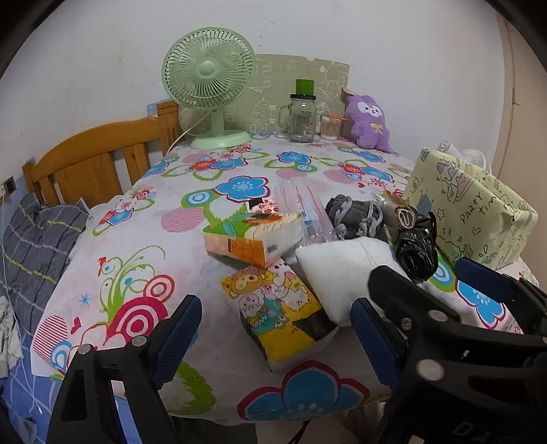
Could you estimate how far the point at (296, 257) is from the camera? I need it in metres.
0.158 m
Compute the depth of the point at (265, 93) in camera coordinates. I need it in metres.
0.604 m
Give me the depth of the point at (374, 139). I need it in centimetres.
56.4 cm
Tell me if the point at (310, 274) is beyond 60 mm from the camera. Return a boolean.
True
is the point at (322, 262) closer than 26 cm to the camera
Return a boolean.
True
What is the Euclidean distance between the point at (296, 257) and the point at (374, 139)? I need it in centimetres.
57.2 cm
